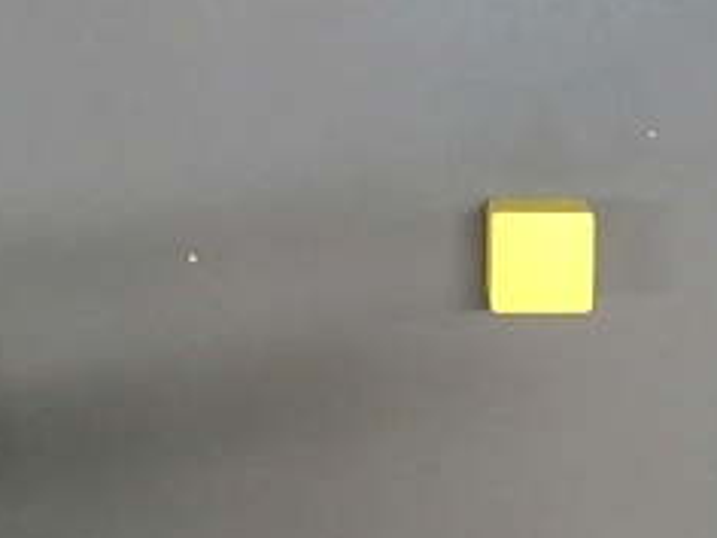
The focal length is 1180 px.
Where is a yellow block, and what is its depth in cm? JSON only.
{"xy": [542, 238], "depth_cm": 57.1}
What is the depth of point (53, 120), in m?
0.599
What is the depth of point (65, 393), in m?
0.616
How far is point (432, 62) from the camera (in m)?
0.598
